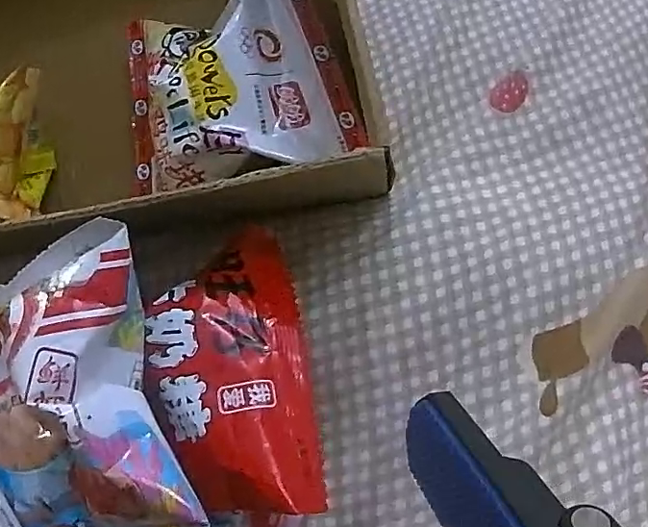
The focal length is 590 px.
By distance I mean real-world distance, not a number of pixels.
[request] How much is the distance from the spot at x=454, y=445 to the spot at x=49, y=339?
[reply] approx. 0.121 meters
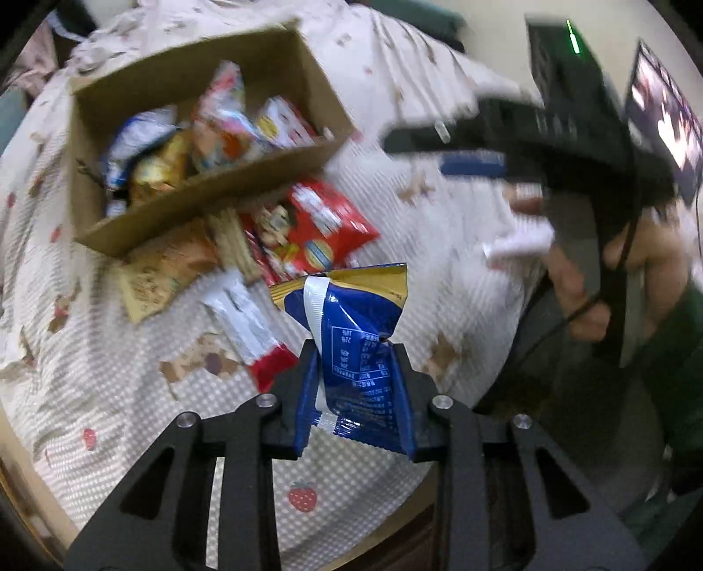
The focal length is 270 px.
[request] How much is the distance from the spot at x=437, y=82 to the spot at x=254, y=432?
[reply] approx. 0.630 meters
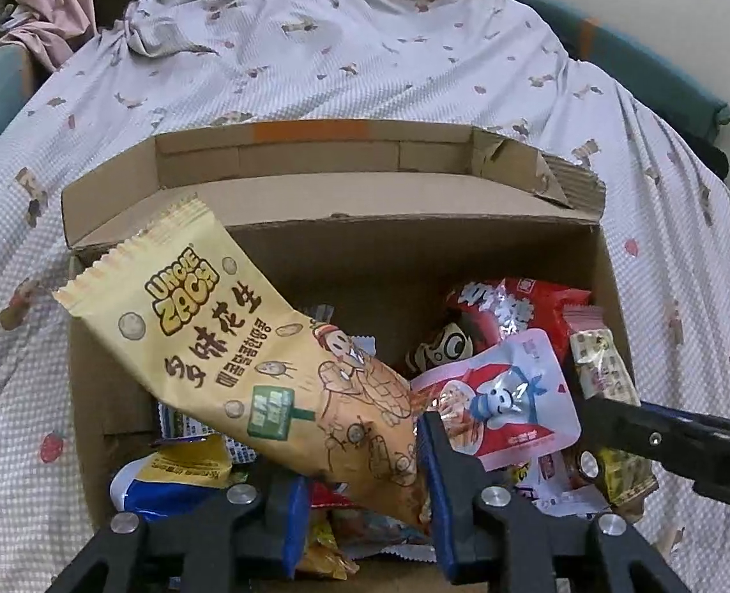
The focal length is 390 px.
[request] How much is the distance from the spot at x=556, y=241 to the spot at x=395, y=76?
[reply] approx. 0.475 meters
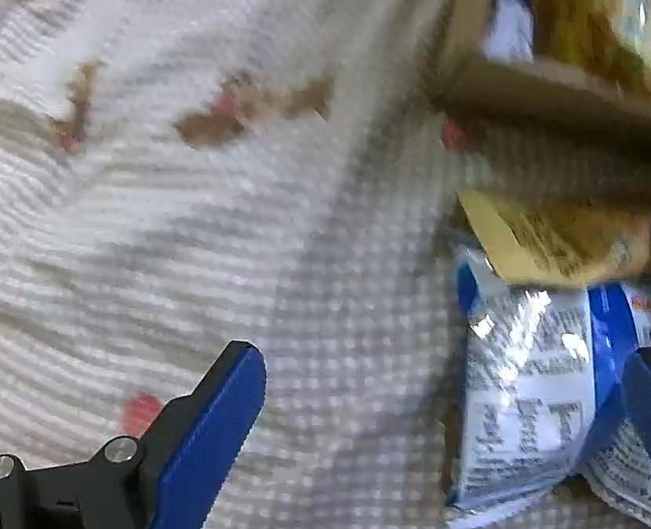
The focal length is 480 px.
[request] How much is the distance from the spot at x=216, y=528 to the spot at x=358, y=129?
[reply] approx. 0.173 meters
